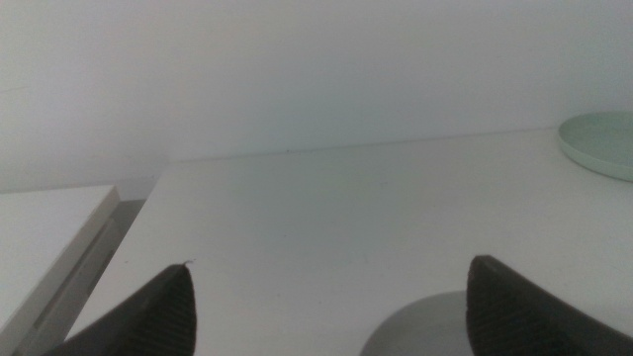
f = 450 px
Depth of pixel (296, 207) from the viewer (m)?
0.515 m
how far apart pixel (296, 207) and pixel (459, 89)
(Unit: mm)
289 mm
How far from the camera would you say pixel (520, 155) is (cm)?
58.0 cm
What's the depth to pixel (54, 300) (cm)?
44.6 cm
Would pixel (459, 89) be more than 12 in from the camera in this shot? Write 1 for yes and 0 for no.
1
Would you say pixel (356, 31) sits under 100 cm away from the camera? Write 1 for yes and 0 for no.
1
